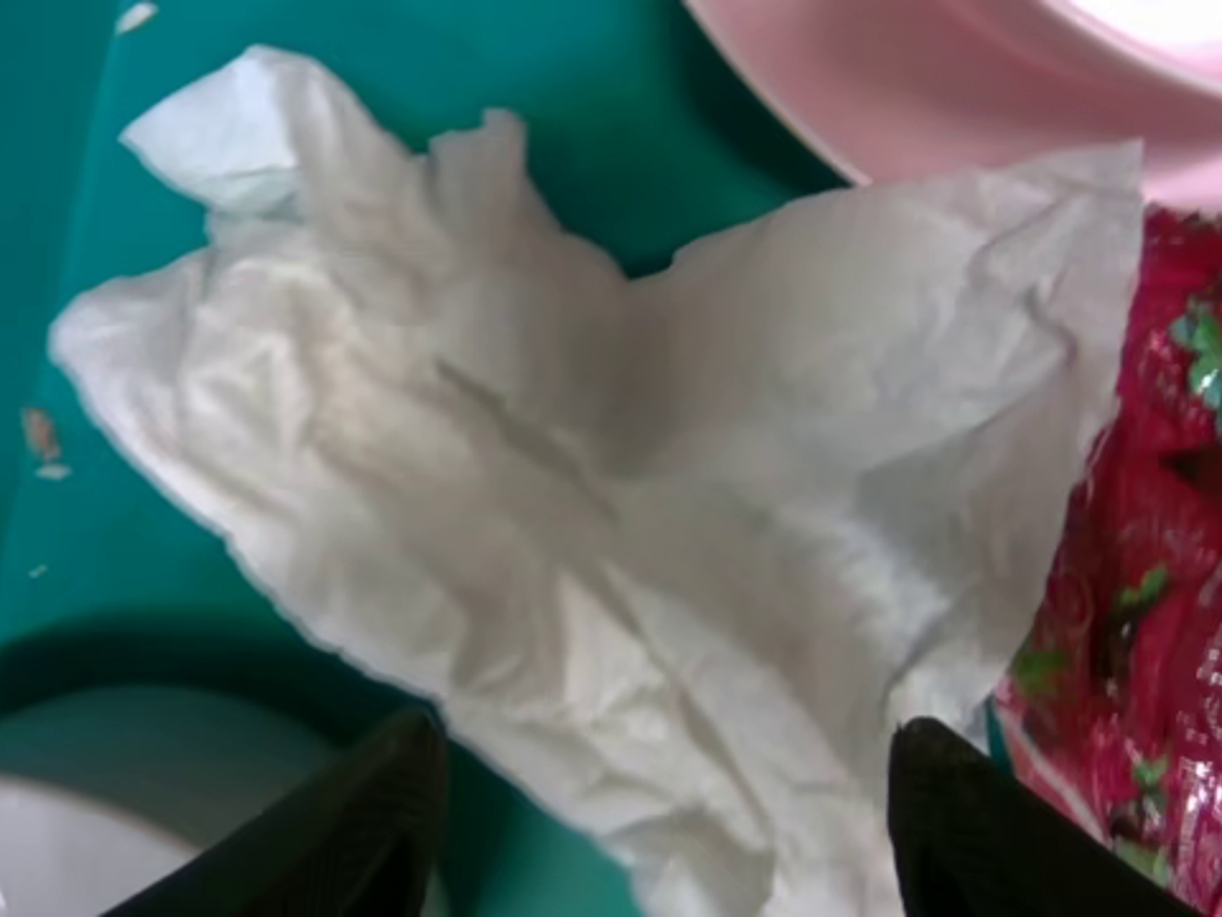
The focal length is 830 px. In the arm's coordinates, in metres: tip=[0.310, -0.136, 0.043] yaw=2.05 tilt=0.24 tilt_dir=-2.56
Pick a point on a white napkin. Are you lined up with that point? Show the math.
White napkin: at (655, 510)
Going straight down, the gripper lands at: (669, 677)
Gap right in the image ≈ -0.002 m
Gap up in the image ≈ 0.022 m
Image right, in the arm's axes = (cos(yaw), sin(yaw)) = (cos(2.05), sin(2.05)) = (-0.461, 0.887)
Image up, in the arm's axes = (-sin(yaw), cos(yaw)) = (-0.887, -0.461)
Move = gap right · image right + gap up · image up = -0.002 · (-0.461, 0.887) + 0.022 · (-0.887, -0.461) = (-0.019, -0.012) m
Goal = tip + move = (0.310, -0.136) + (-0.019, -0.012) = (0.291, -0.148) m
Length of the move = √((-0.019)² + (-0.012)²) = 0.022 m
Lined up (within 0.02 m)? 0.022 ≥ 0.02, so no
